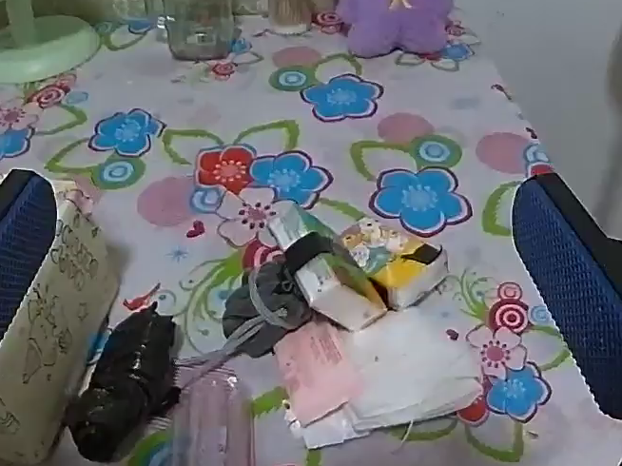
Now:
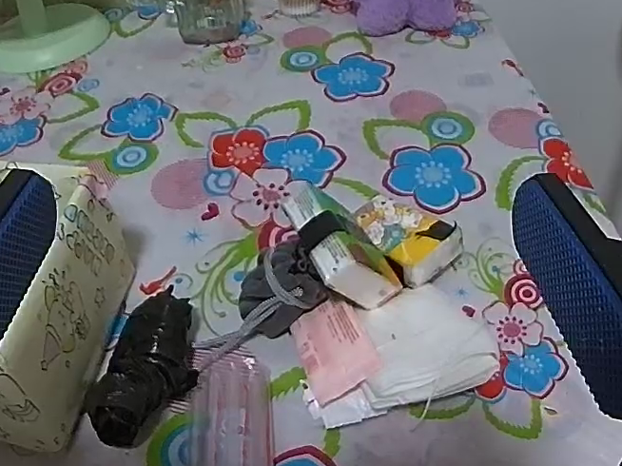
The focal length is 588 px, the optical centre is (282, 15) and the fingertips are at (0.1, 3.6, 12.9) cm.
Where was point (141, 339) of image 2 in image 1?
[123, 354]
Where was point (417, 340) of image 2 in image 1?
[400, 363]
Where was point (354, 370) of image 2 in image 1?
[336, 391]
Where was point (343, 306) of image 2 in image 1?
[327, 327]
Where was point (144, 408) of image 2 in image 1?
[124, 424]
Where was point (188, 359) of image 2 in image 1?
[170, 376]
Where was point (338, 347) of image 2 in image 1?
[320, 368]
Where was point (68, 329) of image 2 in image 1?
[50, 343]
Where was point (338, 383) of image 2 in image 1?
[320, 404]
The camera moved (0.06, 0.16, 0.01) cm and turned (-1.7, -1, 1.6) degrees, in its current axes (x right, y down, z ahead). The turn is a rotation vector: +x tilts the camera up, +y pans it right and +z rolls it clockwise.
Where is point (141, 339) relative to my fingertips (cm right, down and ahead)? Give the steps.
Same point in image 1: (123, 354)
Lens distortion: too large to triangulate
Estimated depth ≈ 29.1 cm
Right of the camera ≈ -8.1 cm
Down from the camera ≈ 18.5 cm
From the fingertips = (right, down, depth) − fingertips = (-8.1, 18.5, 29.1) − (0.1, 3.6, 12.9) = (-8.2, 14.9, 16.2) cm
Is that point where the fingertips would close? no
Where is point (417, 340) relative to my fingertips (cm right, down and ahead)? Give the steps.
Same point in image 1: (400, 363)
Lens distortion: too large to triangulate
Estimated depth ≈ 27.0 cm
Right of the camera ≈ 7.1 cm
Down from the camera ≈ 17.2 cm
From the fingertips = (right, down, depth) − fingertips = (7.1, 17.2, 27.0) − (0.1, 3.6, 12.9) = (7.0, 13.6, 14.1) cm
Is that point where the fingertips would close? no
